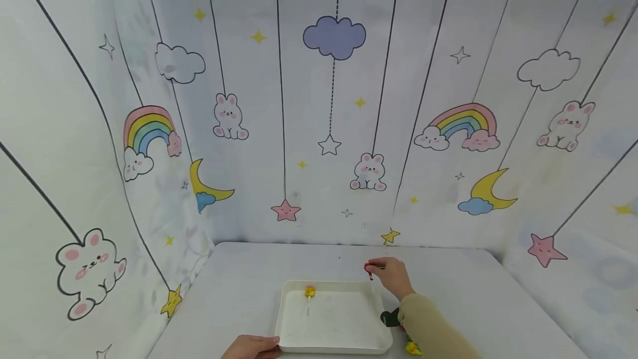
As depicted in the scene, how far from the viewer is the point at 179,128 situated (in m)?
0.630

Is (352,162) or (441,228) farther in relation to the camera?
(441,228)

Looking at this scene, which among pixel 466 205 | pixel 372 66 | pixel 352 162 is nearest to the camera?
pixel 372 66

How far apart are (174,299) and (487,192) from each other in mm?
984

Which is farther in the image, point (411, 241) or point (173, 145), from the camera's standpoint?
point (411, 241)

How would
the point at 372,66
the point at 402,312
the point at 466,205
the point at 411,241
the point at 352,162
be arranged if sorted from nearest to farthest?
the point at 402,312 < the point at 372,66 < the point at 352,162 < the point at 466,205 < the point at 411,241

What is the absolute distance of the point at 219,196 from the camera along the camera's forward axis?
31.38 inches

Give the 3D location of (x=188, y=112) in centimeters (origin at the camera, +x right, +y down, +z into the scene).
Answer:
(-35.7, -20.6, 65.3)

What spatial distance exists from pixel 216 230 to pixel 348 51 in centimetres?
78.2

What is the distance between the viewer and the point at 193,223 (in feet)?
2.294

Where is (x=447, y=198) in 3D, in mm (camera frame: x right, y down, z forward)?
(430, 68, 774)

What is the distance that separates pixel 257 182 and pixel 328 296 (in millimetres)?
435

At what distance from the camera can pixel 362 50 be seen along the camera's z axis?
0.556 meters

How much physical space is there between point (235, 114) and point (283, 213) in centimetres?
39.1

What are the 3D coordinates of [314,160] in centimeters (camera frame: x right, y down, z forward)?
(-0.8, -6.4, 70.7)

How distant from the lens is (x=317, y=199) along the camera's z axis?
0.784 metres

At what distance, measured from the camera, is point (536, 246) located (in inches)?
27.50

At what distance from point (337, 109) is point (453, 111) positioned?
0.305 meters

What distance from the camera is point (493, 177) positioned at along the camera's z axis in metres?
0.725

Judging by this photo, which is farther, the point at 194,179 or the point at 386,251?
the point at 386,251

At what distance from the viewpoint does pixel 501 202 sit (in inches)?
30.52

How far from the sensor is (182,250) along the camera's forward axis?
63.5 centimetres

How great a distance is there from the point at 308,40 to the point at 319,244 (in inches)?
28.08
